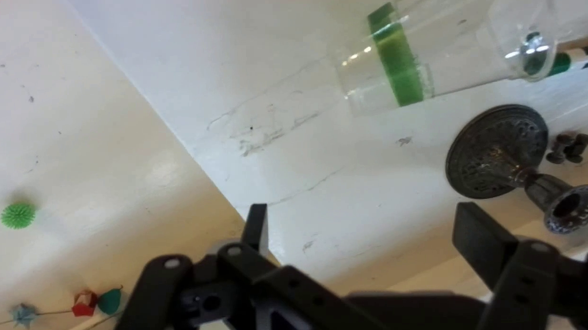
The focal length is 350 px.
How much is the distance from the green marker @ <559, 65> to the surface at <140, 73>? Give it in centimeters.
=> 31.5 cm
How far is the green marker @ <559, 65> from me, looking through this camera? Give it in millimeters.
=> 271 mm
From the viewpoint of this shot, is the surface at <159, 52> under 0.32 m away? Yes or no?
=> yes
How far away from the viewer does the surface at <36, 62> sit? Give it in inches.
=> 17.0 in
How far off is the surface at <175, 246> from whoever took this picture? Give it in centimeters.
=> 60.0 cm
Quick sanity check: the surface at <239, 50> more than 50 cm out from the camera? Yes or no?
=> no
